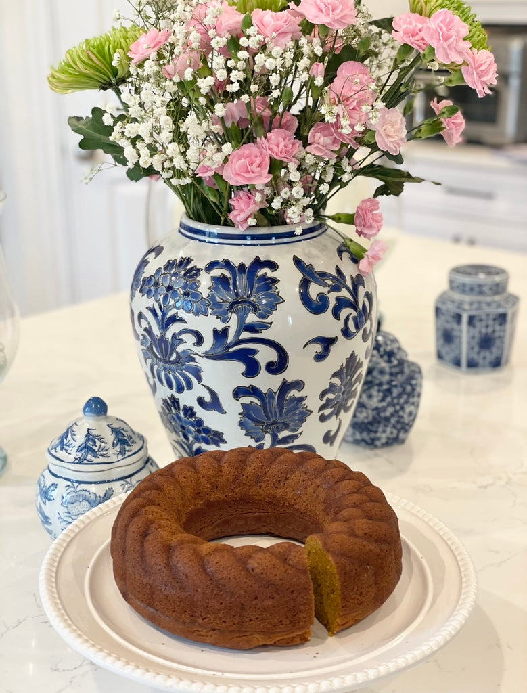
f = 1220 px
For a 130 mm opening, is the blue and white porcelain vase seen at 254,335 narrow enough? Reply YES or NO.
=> NO.
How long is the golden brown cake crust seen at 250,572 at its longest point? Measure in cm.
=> 24.4 cm.
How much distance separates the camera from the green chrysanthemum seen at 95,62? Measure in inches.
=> 45.1 in.
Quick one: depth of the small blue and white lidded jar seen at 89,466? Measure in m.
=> 1.199 m.
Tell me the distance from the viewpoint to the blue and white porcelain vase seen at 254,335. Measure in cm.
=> 118.3 cm.
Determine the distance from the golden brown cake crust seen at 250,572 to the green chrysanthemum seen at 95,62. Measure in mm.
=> 497 mm.
